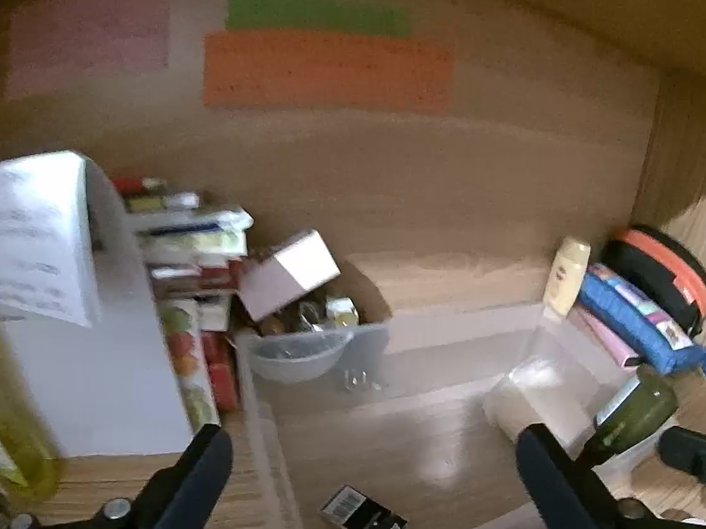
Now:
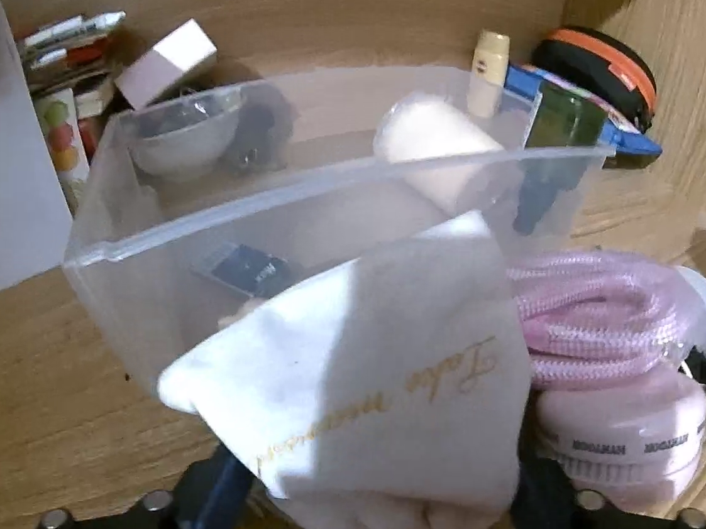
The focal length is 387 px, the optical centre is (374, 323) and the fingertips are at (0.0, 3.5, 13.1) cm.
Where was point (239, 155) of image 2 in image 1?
[347, 374]
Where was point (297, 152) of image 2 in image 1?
[396, 370]
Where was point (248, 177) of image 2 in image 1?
[354, 395]
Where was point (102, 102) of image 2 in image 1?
[225, 316]
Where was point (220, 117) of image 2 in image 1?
[338, 347]
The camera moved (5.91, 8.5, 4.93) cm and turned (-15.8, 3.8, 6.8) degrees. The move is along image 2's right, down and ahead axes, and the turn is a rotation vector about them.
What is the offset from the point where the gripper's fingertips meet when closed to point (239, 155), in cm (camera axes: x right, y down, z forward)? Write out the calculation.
Match in image 1: (347, 374)
Lens distortion: too large to triangulate
Depth by eye ≈ 24.3 cm
Right of the camera ≈ -9.5 cm
Down from the camera ≈ -11.9 cm
From the fingertips = (right, down, depth) - fingertips = (-9.5, -11.9, 24.3) - (0.0, 3.5, 13.1) = (-9.5, -15.4, 11.2) cm
Is that point where the fingertips would close? no
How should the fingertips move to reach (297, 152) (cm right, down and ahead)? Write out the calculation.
Match in image 1: (396, 370)
Lens distortion: too large to triangulate
Depth by eye ≈ 25.9 cm
Right of the camera ≈ -5.6 cm
Down from the camera ≈ -12.4 cm
From the fingertips = (right, down, depth) - fingertips = (-5.6, -12.4, 25.9) - (0.0, 3.5, 13.1) = (-5.6, -15.9, 12.8) cm
Is that point where the fingertips would close? no
